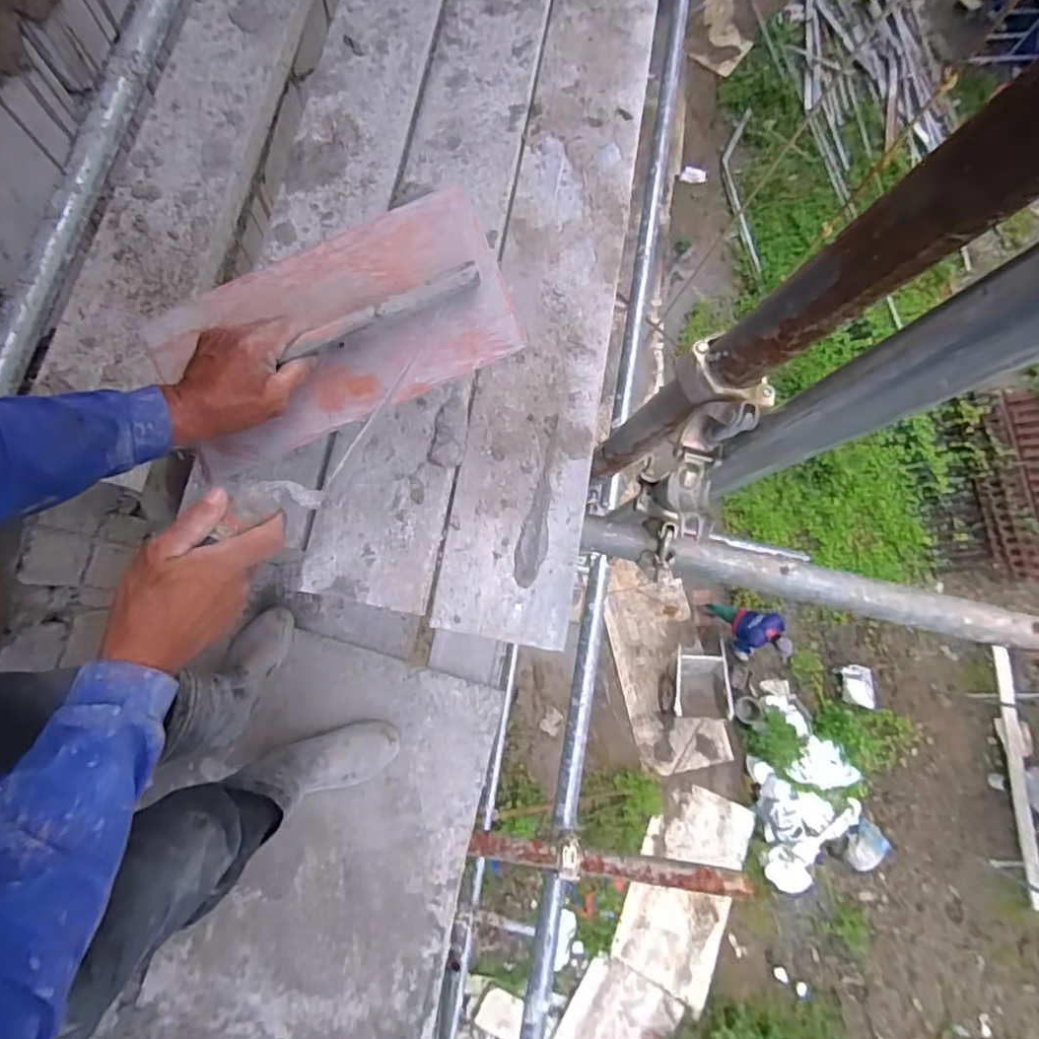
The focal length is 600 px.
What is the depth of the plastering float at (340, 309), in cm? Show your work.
Endpoints: (160, 382), (484, 236)
Physical size: about 31.1 cm
Size in pixels = sqrt((484 - 160)^2 + (382 - 236)^2) = 355 px
Distance = focal length * physical size / size in pixels = 600 * 31.1 / 355 = 52.6 cm
